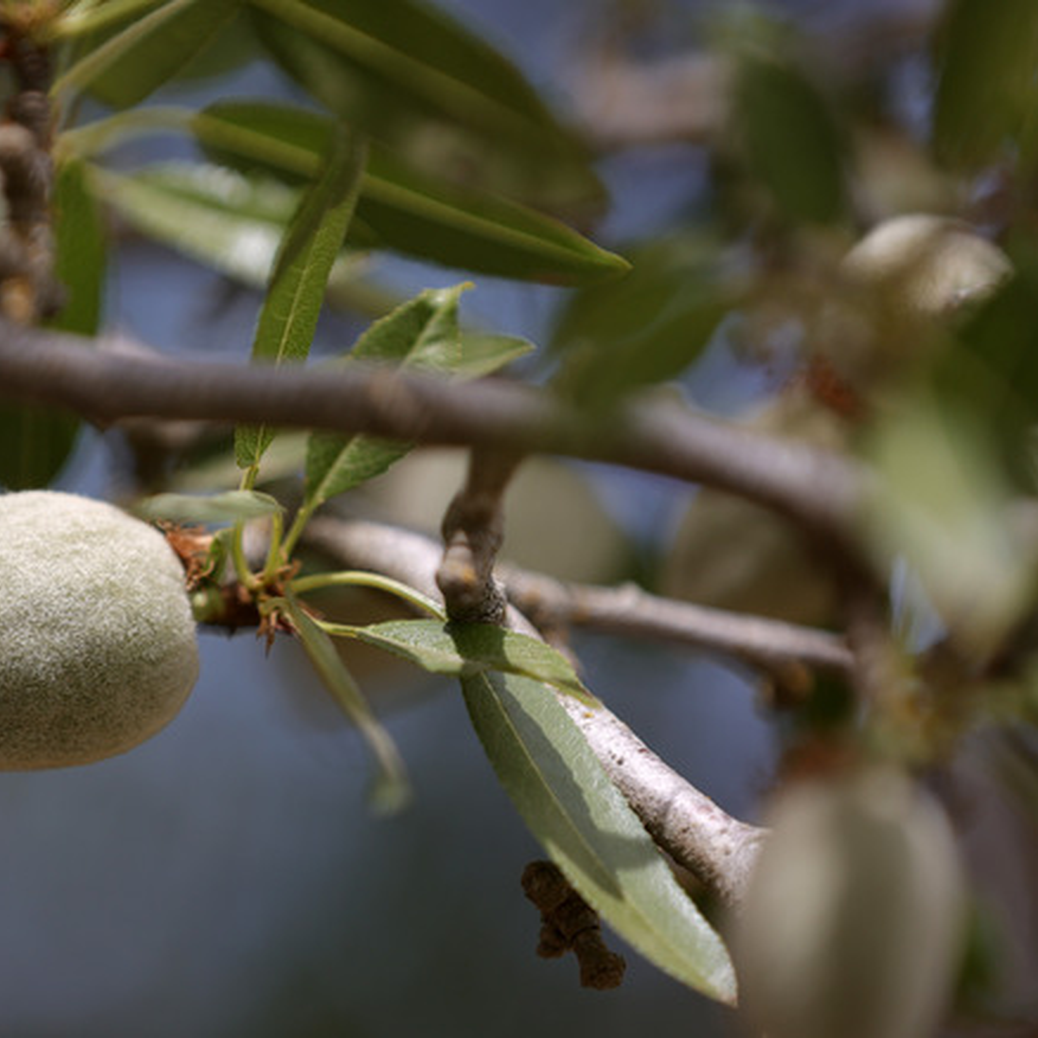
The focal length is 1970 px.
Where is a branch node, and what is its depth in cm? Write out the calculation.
Position in the image: (477, 539)
Edges: (465, 622), (489, 449)
Size in the image = √((489 - 465)² + (622 - 449)²) = 175 px
Real size ≈ 1.6 cm
Distance = focal length × real size / size in the image = 1970 × 1.6 / 175 = 18.0 cm
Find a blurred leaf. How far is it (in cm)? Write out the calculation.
Position in the image: (406, 197)
Edges: (193, 117), (624, 268)
Size in the image = √((624 - 193)² + (268 - 117)²) = 457 px
Real size ≈ 4.8 cm
Distance = focal length × real size / size in the image = 1970 × 4.8 / 457 = 20.7 cm
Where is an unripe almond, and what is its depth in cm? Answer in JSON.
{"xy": [24, 633], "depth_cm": 17.8}
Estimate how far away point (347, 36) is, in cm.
18.7
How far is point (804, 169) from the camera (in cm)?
27.5
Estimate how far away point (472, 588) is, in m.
0.179
